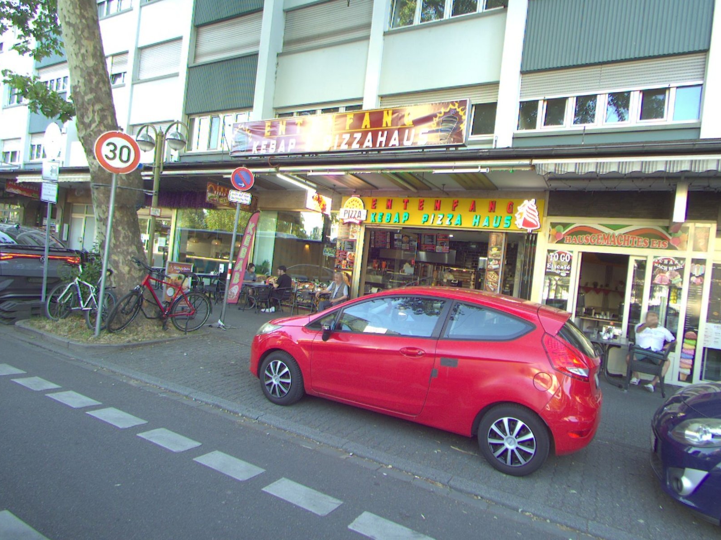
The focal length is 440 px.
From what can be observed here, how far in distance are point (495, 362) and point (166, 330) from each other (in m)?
5.75

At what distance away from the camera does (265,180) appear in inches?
465

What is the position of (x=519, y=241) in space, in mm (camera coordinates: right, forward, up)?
(4647, 12872, 795)

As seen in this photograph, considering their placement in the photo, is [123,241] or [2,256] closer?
[123,241]

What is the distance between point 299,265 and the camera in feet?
47.3

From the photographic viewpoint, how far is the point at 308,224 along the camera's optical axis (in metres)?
12.5

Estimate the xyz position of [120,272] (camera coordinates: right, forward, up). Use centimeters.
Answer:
(-390, 733, -5)

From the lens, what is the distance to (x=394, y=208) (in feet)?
35.5

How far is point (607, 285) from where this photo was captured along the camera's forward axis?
12.8 m

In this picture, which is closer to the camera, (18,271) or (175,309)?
(175,309)

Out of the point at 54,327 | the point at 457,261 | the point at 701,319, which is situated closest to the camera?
the point at 54,327

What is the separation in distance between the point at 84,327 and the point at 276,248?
22.0 feet

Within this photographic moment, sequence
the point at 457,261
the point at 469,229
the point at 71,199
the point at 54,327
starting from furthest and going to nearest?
the point at 71,199
the point at 457,261
the point at 469,229
the point at 54,327

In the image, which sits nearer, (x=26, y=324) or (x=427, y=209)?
(x=26, y=324)

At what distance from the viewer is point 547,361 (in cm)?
364

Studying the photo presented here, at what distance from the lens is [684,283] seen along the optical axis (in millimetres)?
7795

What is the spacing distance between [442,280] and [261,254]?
5.72 metres

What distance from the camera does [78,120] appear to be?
22.6 ft

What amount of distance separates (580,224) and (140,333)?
27.1 feet

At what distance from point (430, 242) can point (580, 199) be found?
561 centimetres

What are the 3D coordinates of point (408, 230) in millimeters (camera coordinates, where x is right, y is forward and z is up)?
(1194, 10910, 933)

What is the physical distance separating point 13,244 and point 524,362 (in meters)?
9.07

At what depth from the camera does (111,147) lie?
6.58 metres
